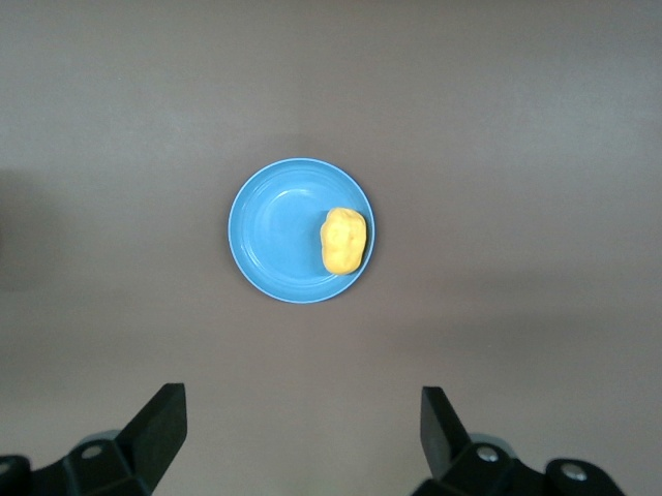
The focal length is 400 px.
Distance of the spot at <569, 83> from the lens? Measure in inches. Round it. Answer in a sentence.

I'd say 21 inches.

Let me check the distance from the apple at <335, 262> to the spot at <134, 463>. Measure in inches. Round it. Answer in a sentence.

I can't see the apple here.

What distance is there between the spot at <373, 473> and the spot at <636, 175>? Measure in inches. Round it. Answer in a sentence.

It comes to 23 inches.

depth from camera for the brown table at <516, 124>
Measure in inches. Round it. Answer in a sentence.

That's 21 inches.

